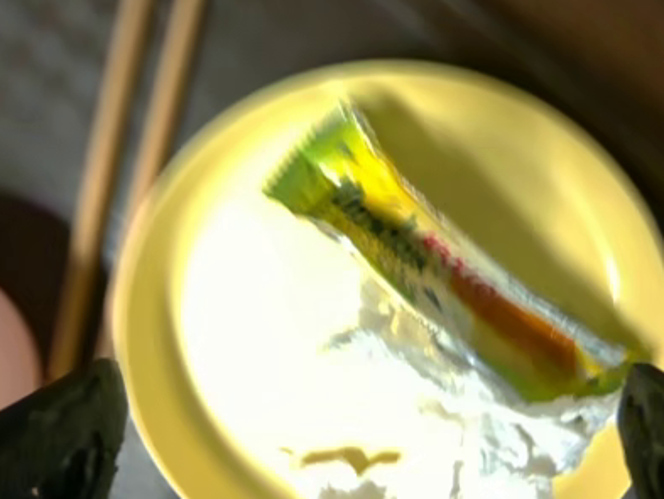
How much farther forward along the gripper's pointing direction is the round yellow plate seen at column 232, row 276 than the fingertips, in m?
0.100m

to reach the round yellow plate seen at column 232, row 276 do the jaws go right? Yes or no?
No

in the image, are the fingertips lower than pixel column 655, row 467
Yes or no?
No

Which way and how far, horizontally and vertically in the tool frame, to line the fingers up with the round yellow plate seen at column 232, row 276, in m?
0.049m to the left, then 0.035m down

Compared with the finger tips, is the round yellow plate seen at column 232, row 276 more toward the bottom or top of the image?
Top

